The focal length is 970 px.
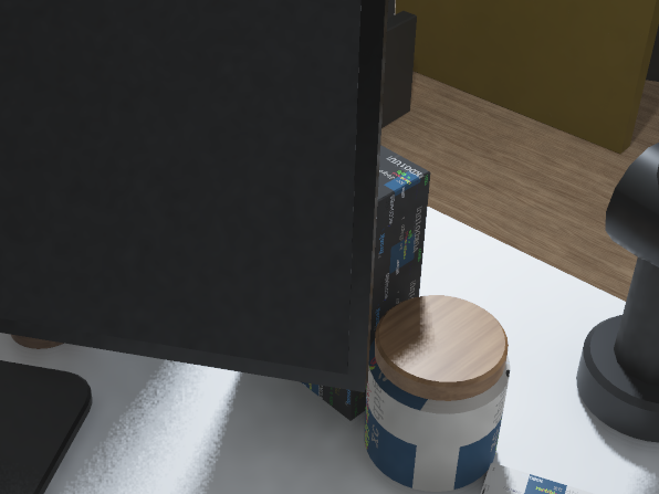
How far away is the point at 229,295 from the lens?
0.46 meters

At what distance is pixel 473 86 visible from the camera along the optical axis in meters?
2.81

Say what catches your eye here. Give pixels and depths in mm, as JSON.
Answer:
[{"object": "jar", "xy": [436, 392], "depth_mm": 540}]

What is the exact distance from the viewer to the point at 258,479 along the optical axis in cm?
60.1

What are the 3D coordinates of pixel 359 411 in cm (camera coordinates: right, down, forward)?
(2.0, 10.8, 64.0)

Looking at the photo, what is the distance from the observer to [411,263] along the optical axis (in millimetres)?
600

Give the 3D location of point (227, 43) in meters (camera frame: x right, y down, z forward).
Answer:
(-0.040, -0.079, 0.380)

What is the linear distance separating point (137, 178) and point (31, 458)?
251 mm

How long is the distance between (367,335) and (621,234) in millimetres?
203

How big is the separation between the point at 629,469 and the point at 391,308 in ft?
0.61

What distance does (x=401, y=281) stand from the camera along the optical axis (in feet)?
1.97

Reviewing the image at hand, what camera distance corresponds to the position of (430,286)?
2.450 ft

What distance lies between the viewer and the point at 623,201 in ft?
1.86

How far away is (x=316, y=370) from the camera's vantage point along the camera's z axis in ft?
1.58
